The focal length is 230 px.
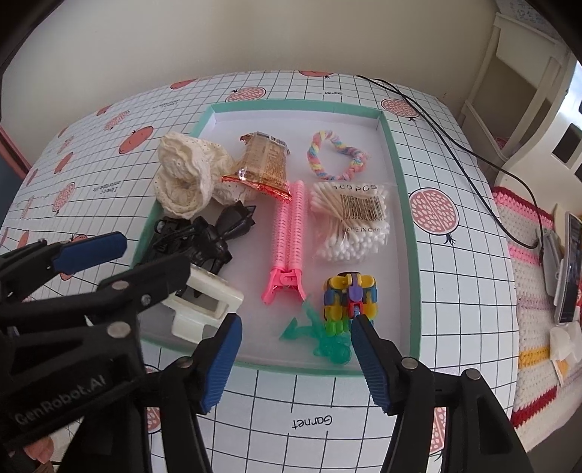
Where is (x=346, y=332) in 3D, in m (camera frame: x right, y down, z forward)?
(0.037, 0.063, 0.141)

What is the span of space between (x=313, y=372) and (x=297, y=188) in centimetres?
14.1

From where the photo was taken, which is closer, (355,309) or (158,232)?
(355,309)

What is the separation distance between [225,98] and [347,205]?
1.002 feet

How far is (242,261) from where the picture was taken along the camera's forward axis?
18.7 centimetres

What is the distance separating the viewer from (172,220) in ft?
0.59

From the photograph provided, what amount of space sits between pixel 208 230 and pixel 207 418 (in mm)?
147

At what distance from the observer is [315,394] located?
0.452ft

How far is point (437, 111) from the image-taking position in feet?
1.03

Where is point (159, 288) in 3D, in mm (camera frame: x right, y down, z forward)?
(-57, 21, 87)

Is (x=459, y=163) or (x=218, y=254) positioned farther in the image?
(x=459, y=163)

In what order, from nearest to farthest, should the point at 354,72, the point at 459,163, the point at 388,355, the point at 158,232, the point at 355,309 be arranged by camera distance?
1. the point at 388,355
2. the point at 355,309
3. the point at 158,232
4. the point at 459,163
5. the point at 354,72

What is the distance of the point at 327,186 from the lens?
0.19 meters

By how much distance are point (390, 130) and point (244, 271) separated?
214mm

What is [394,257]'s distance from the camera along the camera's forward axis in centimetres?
18.4

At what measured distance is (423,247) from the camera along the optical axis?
190 millimetres

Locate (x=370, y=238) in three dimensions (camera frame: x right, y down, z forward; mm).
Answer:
(56, 1, 157)

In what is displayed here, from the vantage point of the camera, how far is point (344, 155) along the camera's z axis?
0.24 metres

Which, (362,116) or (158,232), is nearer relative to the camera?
(158,232)

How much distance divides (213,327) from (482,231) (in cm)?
29.2

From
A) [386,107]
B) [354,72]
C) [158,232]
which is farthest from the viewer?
[354,72]

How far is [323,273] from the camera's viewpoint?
18.0 cm

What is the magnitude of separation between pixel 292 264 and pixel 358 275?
0.05m
